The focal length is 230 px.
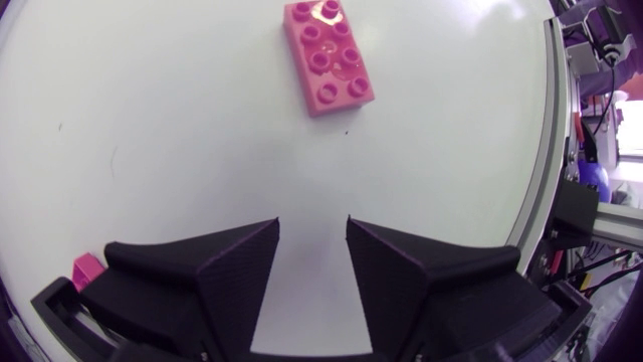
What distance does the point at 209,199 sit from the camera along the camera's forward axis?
0.115 m

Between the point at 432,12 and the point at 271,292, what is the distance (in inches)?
9.12

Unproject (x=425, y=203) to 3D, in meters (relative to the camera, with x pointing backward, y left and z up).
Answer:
(-0.136, -0.076, -0.026)

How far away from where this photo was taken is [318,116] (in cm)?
12.1

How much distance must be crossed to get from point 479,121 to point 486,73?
0.158ft

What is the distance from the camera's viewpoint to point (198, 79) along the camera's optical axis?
11.2 cm

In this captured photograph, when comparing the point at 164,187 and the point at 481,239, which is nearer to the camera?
the point at 164,187

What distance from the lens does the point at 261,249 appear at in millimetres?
76

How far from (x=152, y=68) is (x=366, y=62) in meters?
0.132

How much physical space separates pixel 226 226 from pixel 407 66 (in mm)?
147

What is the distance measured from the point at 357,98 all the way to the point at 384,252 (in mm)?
72

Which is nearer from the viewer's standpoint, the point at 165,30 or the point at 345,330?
the point at 165,30

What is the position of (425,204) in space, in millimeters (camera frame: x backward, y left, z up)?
(-136, -76, -27)

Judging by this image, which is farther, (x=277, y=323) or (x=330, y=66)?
(x=277, y=323)

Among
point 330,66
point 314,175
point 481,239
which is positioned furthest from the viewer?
point 481,239

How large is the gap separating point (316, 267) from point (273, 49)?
129mm

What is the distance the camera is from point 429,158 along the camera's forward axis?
135 millimetres

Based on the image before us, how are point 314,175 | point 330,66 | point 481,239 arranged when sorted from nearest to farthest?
1. point 330,66
2. point 314,175
3. point 481,239

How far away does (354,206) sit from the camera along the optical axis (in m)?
0.128

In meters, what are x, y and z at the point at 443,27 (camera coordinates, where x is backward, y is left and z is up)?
(-0.134, -0.105, 0.107)

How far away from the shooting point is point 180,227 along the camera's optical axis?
4.45 inches

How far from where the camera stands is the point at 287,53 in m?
0.119

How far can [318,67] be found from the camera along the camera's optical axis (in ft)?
0.324
